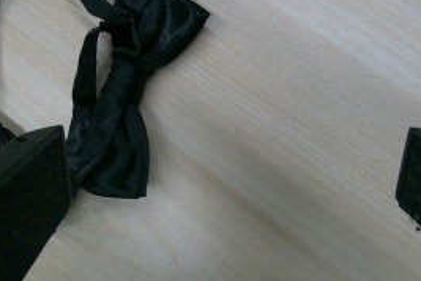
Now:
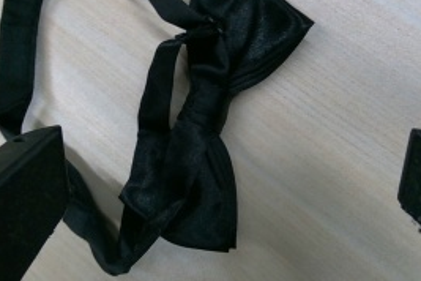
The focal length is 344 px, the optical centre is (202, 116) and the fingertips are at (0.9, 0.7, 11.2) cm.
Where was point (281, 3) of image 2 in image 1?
out of view
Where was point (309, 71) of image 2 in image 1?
[212, 54]
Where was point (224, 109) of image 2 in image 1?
[139, 84]
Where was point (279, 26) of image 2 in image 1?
[182, 16]
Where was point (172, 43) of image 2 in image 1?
[94, 30]
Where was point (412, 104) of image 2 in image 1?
[293, 79]
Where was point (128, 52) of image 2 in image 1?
[66, 44]
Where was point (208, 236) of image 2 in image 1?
[123, 187]
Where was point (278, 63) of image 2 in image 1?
[183, 47]
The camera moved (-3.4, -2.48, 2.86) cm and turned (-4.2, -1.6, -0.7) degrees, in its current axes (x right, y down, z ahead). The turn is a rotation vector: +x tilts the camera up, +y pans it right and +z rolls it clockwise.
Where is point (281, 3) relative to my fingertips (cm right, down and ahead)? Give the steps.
In image 1: out of view, so can't triangulate
Depth ≈ 13.6 cm
Right of the camera = (x − centre x) × depth / focal length = (281 − 202) × 13.6 / 344 = 3.1 cm
Down from the camera = (y − centre y) × depth / focal length = (3 − 116) × 13.6 / 344 = -4.5 cm
Offset = (right, down, depth) − fingertips = (3.1, -4.5, 13.6) − (0.9, 0.7, 11.2) = (2.2, -5.2, 2.4) cm
Between the fingers? no
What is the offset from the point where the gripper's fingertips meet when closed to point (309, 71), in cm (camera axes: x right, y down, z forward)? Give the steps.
In image 1: (212, 54)
Lens distortion: small
With the camera's turn undone = (212, 54) rotated by (4.2, 1.6, 0.7) degrees = (223, 28)
Disparity in x = 223 − 309 = -86 px
Pixels from centre = 223 − 202 = 21 px
Depth = (focal length × move right − pixels from centre × move ahead) / disparity = (344 × (-3.4) − 21 × 2.86) / (-86) = (-1169.6 − 60.06) / (-86) = -1229.66 / (-86) = 14.3 cm
Right of the camera = (x − centre x) × depth / focal length = (309 − 202) × 14.3 / 344 = 4.4 cm
Down from the camera = (y − centre y) × depth / focal length = (71 − 116) × 14.3 / 344 = -1.9 cm
Offset = (right, down, depth) − fingertips = (4.4, -1.9, 14.3) − (0.9, 0.7, 11.2) = (3.5, -2.6, 3.1) cm
Between the fingers? no
